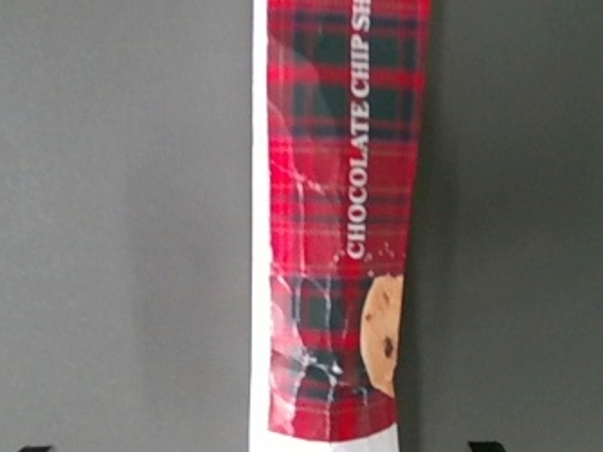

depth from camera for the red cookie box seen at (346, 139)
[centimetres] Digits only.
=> 17.1
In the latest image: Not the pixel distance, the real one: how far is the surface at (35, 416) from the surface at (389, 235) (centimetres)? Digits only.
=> 15.2
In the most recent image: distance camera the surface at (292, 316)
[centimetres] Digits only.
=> 17.9
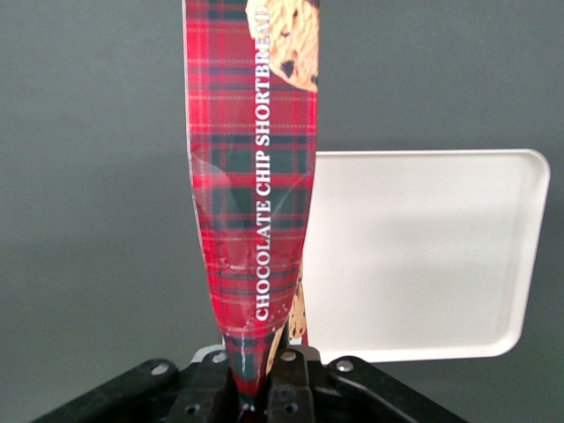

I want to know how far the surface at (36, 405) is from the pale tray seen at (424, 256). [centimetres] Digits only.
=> 55.7
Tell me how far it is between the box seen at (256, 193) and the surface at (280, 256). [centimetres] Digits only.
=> 1.8
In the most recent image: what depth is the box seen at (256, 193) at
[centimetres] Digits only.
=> 8.5
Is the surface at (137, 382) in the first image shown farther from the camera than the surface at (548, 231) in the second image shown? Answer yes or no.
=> No
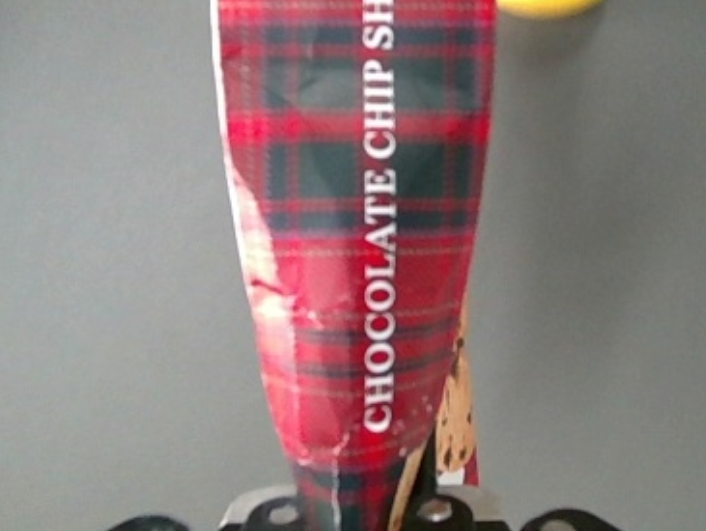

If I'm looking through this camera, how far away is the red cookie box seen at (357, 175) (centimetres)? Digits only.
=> 8.5
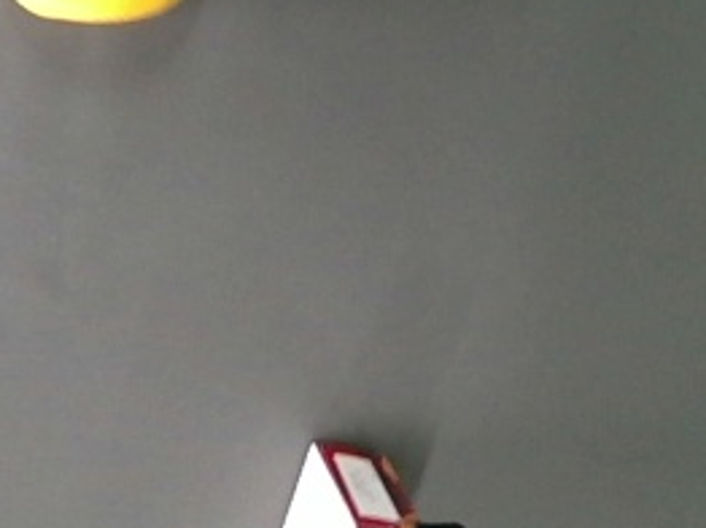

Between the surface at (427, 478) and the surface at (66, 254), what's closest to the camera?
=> surface at (66, 254)
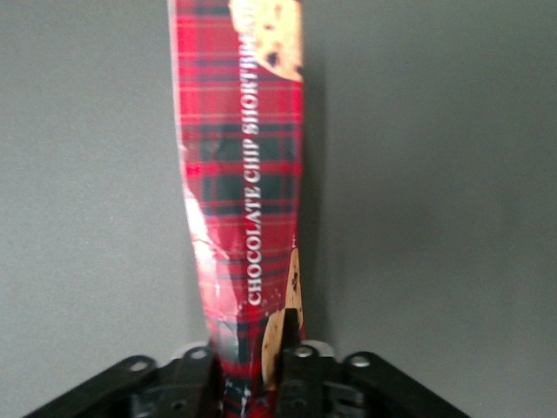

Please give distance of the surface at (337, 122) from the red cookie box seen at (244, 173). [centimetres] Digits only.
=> 10.9
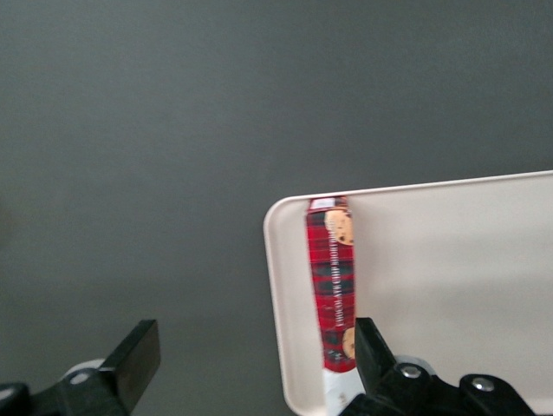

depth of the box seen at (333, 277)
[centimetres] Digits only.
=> 25.7
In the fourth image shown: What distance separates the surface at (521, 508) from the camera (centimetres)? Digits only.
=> 61.6
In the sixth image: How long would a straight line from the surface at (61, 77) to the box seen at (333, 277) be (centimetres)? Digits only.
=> 34.8
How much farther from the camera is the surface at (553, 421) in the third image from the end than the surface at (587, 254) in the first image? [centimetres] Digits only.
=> 33.3
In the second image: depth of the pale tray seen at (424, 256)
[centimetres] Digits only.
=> 43.8
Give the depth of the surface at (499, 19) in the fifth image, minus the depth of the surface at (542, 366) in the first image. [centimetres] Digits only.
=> -7.1
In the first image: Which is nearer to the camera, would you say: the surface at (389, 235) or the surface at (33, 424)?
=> surface at (389, 235)
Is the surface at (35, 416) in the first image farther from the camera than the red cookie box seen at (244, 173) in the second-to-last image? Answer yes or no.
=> Yes
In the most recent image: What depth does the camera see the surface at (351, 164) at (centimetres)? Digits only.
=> 34.3
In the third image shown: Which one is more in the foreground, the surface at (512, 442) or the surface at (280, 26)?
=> surface at (280, 26)
